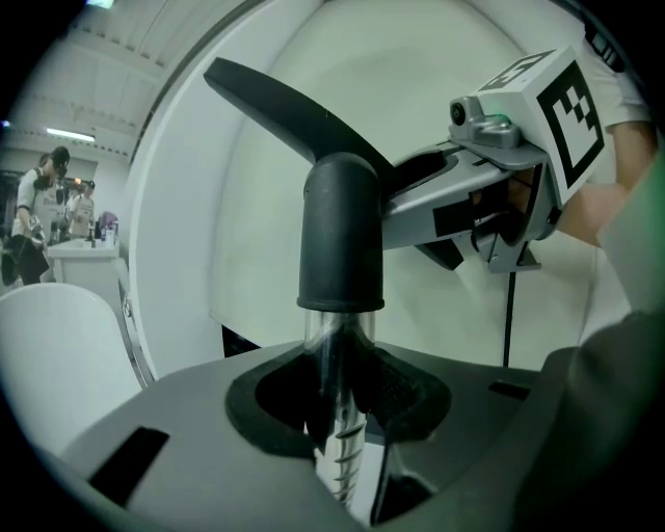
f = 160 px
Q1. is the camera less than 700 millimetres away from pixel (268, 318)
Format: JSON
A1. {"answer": true}

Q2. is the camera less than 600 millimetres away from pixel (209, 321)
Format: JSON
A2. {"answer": true}

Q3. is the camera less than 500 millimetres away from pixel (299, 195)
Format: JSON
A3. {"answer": true}

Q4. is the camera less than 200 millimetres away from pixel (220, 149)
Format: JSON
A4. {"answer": false}

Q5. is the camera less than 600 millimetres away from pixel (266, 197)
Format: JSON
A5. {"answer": true}

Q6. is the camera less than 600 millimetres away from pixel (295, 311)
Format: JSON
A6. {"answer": true}

